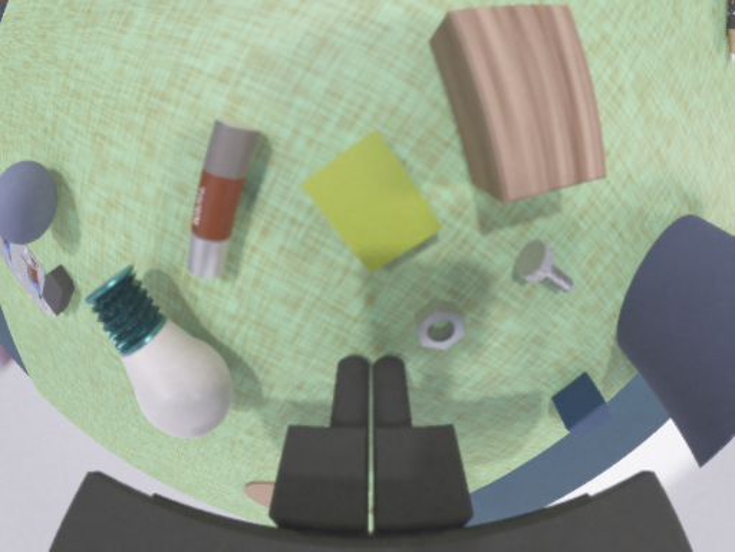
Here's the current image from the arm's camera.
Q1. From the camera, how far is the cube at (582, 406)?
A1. 11.4 centimetres

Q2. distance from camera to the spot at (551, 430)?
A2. 15.4 centimetres

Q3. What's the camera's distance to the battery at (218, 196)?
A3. 7.4 centimetres

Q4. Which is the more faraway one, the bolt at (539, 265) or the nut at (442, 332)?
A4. the nut

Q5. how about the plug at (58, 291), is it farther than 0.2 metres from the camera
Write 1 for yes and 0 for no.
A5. 0

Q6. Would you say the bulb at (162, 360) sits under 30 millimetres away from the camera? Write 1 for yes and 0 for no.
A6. 0

